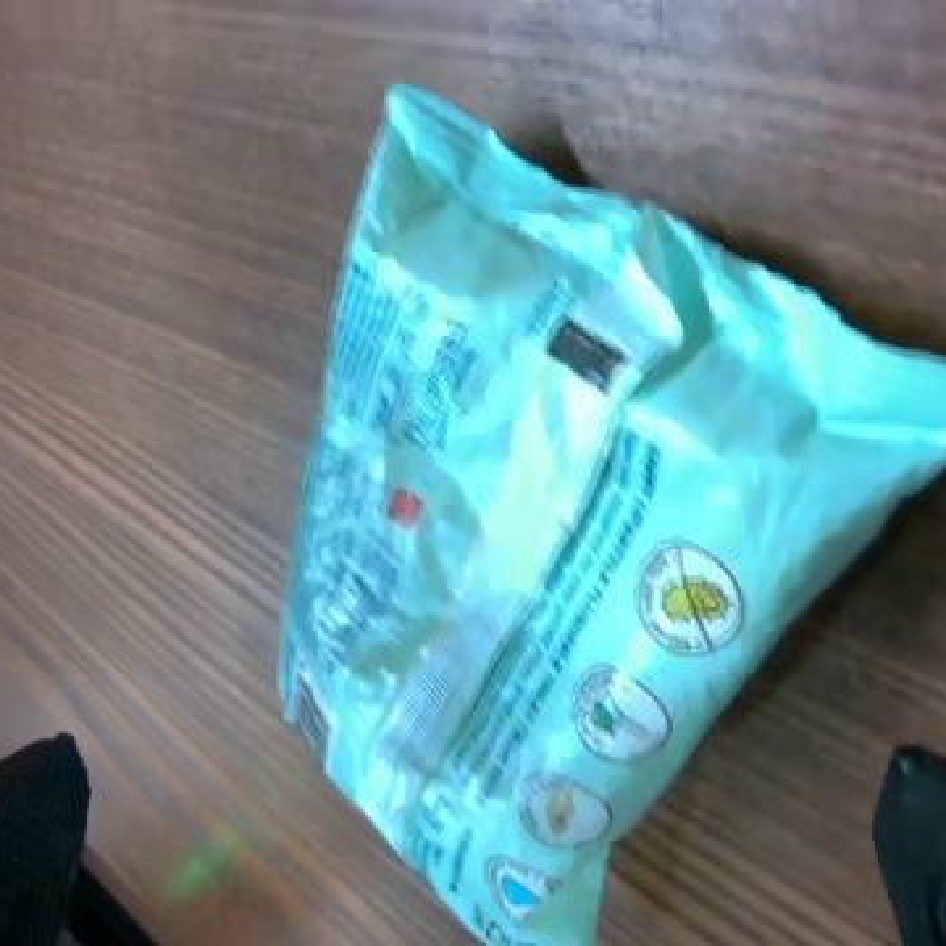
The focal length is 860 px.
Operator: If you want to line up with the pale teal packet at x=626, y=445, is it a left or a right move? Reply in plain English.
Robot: From what I can see, right.
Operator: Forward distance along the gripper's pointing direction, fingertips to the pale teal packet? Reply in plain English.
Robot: 14 mm ahead.
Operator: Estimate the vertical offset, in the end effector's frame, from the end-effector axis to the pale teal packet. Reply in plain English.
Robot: Move 35 mm up.
